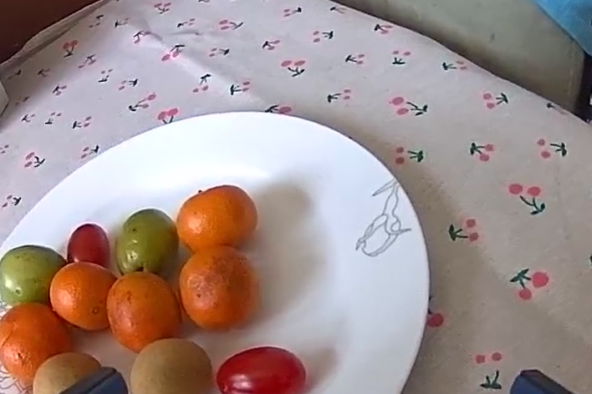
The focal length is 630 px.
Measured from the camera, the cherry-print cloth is 22.6 cm away.
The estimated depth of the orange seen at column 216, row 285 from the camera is 21.9 cm.
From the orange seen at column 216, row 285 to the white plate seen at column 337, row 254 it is 5.1 cm.
